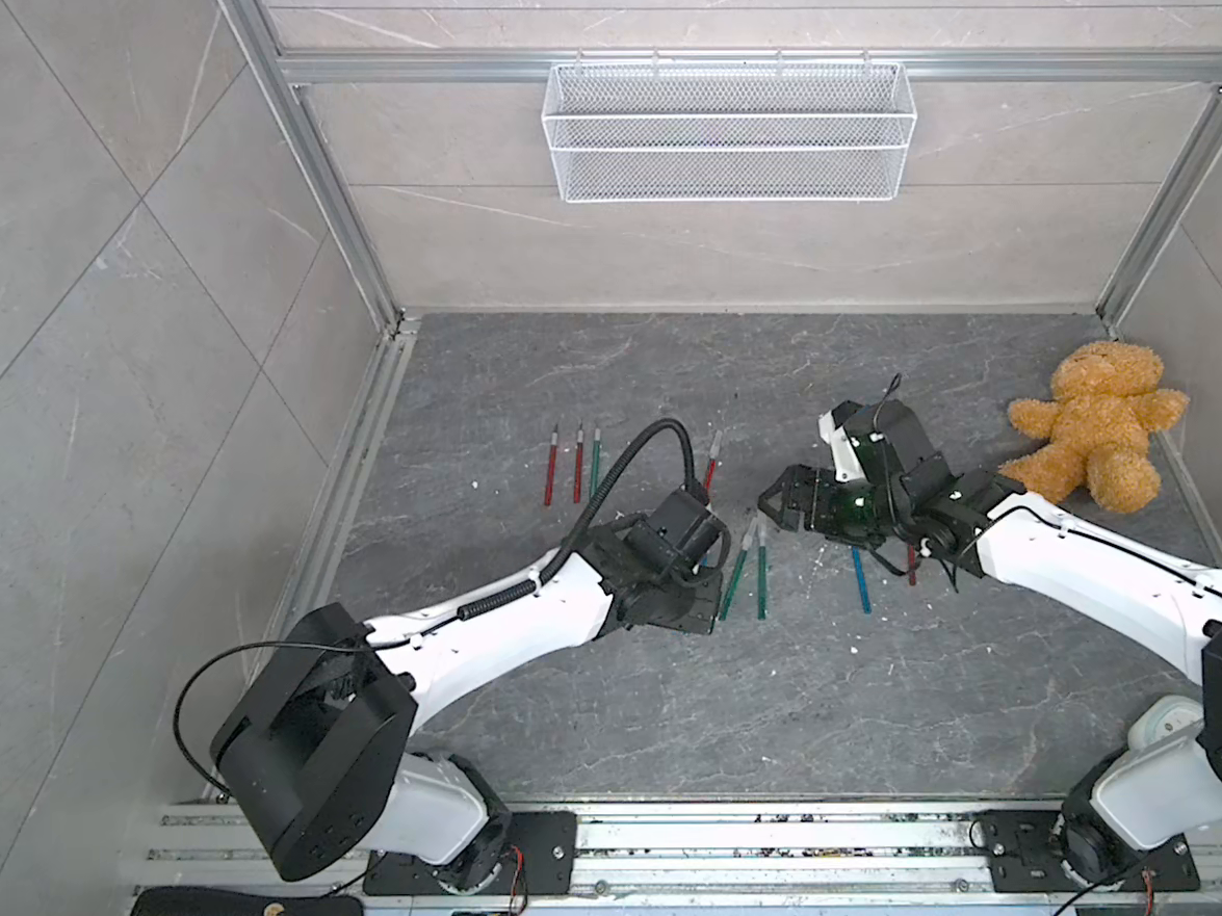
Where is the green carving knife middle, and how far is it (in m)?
(731, 586), 0.935 m
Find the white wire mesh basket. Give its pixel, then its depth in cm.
(612, 144), 89.6 cm
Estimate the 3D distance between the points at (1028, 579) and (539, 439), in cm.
70.2
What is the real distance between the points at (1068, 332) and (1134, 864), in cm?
78.9
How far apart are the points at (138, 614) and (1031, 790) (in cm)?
91.6
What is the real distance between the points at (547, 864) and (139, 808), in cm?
40.5
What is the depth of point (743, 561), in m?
0.954
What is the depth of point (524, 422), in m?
1.096
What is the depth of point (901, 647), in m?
0.888
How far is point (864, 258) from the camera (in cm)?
119.2
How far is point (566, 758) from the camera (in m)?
0.812
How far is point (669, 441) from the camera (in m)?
0.742
